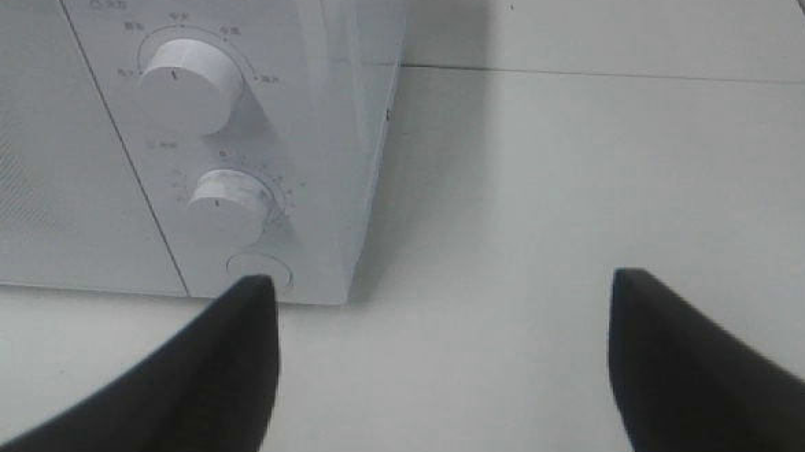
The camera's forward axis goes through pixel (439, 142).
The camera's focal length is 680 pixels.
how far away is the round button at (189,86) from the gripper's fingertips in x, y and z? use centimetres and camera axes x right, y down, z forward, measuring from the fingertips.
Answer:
[-9.7, -5.2, 14.6]
